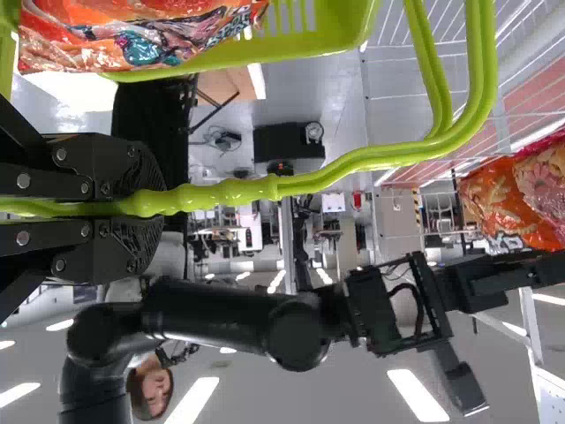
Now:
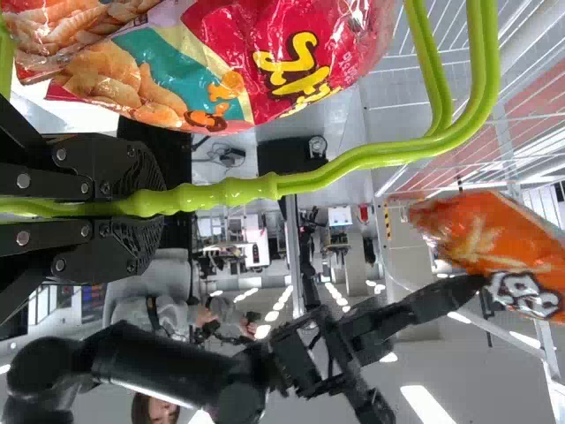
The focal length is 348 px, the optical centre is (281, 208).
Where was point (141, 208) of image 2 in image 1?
moved
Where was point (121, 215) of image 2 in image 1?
on the gripper
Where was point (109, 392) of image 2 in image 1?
hidden
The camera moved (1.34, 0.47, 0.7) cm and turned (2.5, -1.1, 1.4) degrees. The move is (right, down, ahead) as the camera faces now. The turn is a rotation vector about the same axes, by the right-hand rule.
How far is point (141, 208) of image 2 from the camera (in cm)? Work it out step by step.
In image 1: it moved, so can't triangulate
Depth by eye ~ 15.6 cm
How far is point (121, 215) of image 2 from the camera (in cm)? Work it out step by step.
In image 1: it moves with the camera, so can't triangulate
Depth by eye ~ 15.7 cm
